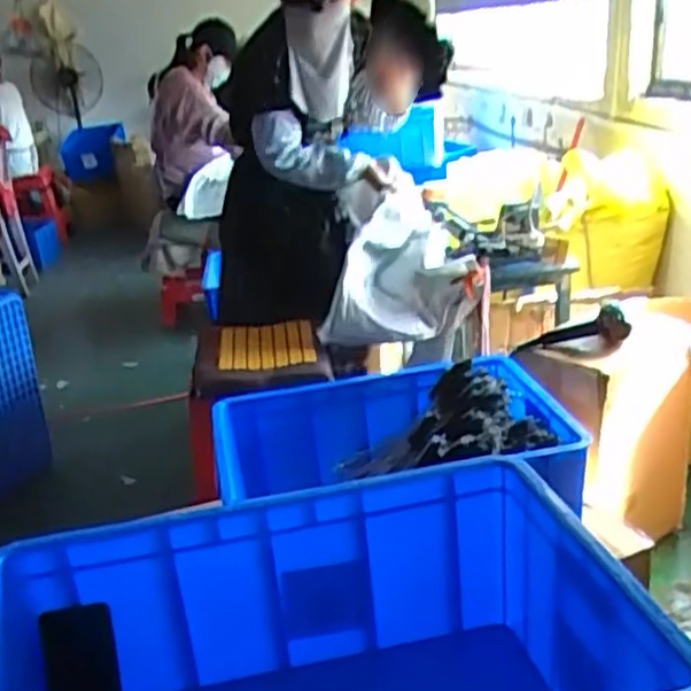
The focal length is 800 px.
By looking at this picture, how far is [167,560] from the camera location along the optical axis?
91.2cm

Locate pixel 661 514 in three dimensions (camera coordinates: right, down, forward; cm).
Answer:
(79.3, 42.5, 199.9)

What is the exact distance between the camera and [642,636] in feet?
2.21

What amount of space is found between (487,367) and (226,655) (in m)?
0.82

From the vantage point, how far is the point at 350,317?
6.309 feet

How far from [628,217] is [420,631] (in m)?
2.09

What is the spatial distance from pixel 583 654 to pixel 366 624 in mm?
295

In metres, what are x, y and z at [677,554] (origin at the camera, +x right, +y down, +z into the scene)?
(0.808, 0.509, 1.930)

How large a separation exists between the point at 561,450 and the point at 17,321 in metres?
1.97

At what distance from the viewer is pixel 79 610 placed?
2.934 ft

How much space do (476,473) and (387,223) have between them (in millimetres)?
1244

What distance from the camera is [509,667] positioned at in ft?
3.18

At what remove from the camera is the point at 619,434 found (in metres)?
1.82

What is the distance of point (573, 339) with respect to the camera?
182.5 cm

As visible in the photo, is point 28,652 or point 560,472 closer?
point 28,652

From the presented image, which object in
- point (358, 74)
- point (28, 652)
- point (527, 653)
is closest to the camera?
point (28, 652)

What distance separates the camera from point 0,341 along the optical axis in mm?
2617

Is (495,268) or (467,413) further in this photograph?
(495,268)

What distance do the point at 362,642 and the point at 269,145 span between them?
1334mm

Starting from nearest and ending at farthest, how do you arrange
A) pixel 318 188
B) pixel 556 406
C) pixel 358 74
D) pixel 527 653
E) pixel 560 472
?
pixel 527 653 < pixel 560 472 < pixel 556 406 < pixel 358 74 < pixel 318 188

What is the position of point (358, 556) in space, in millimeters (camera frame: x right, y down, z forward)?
(16, 257, 964)

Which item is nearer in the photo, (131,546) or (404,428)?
(131,546)

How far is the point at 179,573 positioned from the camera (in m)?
0.92
